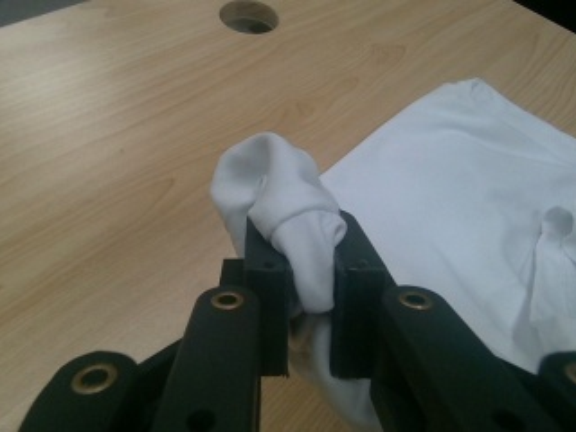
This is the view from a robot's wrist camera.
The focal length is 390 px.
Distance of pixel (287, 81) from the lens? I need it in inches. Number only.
11.1
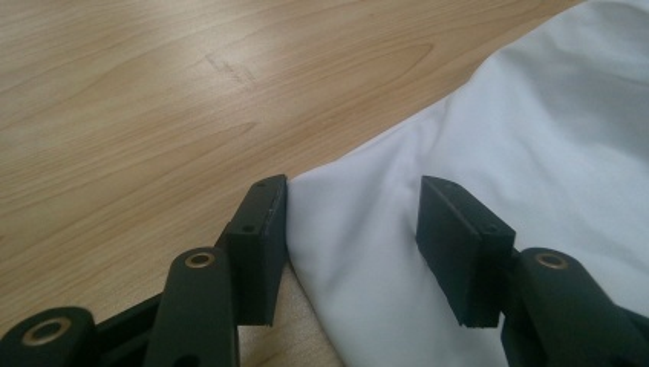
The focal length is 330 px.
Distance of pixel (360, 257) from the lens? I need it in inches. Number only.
3.6
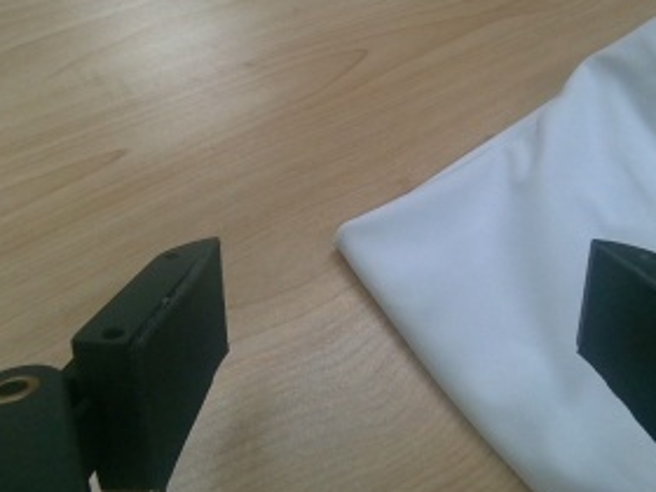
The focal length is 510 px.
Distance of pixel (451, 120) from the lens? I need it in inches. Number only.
7.2
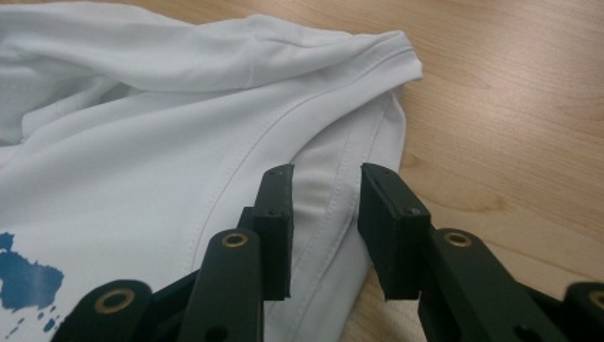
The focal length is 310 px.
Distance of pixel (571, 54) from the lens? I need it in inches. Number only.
6.1
